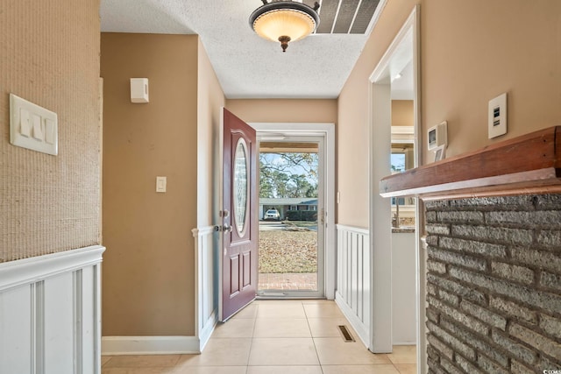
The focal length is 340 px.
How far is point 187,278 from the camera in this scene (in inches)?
103

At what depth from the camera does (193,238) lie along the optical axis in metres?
2.63

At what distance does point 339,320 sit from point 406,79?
250 centimetres

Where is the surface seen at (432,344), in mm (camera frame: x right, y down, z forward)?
(576, 597, 1283)

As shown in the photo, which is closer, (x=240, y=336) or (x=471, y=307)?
(x=471, y=307)

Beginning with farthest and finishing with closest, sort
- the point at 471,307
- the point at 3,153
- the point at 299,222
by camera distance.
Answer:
1. the point at 299,222
2. the point at 471,307
3. the point at 3,153

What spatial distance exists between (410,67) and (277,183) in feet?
6.61

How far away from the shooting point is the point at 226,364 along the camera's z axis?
2395 millimetres

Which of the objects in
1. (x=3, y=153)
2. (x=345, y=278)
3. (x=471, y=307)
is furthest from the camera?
(x=345, y=278)

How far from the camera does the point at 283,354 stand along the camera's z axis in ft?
8.38

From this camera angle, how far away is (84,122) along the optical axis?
3.82ft

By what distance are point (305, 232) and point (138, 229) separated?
221cm

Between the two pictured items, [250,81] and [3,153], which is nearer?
[3,153]

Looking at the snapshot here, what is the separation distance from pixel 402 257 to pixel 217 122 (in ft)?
7.22

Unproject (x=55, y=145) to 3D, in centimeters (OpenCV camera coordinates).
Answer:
(-66, -12, 99)

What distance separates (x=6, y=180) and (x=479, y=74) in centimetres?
145

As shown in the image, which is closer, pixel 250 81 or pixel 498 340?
pixel 498 340

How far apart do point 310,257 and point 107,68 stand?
119 inches

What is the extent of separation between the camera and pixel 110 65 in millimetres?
2611

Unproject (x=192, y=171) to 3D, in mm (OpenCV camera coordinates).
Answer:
(-686, -123, 2641)

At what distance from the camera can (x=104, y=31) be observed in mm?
2617

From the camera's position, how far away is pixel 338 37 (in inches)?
105

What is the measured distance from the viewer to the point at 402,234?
2674 mm
